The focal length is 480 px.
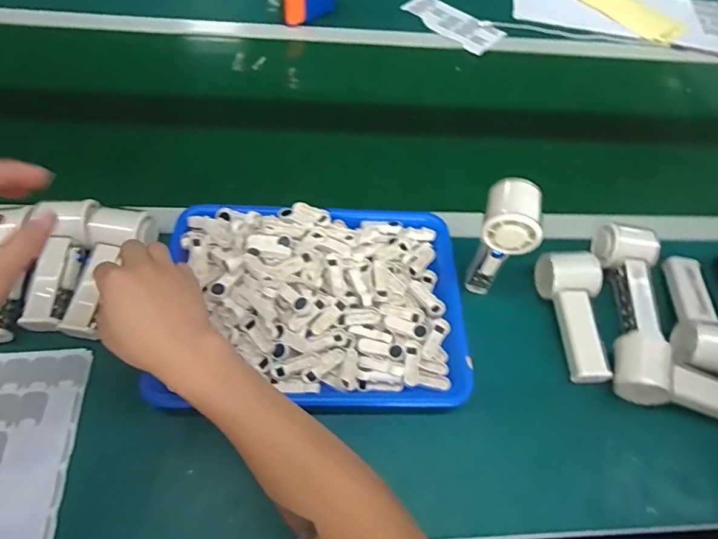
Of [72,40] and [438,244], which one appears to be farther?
[72,40]

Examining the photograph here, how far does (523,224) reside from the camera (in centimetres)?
46.9

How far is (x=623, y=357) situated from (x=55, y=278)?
626 millimetres

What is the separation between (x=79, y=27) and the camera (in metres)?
0.886

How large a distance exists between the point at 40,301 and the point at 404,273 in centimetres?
40.0

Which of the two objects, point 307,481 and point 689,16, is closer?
point 307,481

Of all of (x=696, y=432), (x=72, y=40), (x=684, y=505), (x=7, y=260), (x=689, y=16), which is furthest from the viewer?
(x=689, y=16)

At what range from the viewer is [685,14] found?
0.998 metres

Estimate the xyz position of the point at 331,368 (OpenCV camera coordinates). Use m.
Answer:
(-0.029, 0.105, 0.505)

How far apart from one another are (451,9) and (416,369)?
767 millimetres

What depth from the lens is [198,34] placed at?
0.913m

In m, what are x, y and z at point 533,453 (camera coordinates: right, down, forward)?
(0.194, 0.204, 0.530)

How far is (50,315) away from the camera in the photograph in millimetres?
505

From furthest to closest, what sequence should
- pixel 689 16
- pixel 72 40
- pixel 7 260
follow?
1. pixel 689 16
2. pixel 72 40
3. pixel 7 260

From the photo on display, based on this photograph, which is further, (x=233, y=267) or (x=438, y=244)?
(x=438, y=244)

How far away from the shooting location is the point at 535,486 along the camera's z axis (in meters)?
0.509

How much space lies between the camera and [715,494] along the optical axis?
47.8cm

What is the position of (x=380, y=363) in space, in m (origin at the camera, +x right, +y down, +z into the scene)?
(0.023, 0.100, 0.512)

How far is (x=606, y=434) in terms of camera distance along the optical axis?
0.515 meters

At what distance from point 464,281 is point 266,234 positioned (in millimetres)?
250

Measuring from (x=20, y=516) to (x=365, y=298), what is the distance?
0.376 meters

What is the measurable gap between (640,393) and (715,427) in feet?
0.345

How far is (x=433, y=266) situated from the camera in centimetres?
59.6
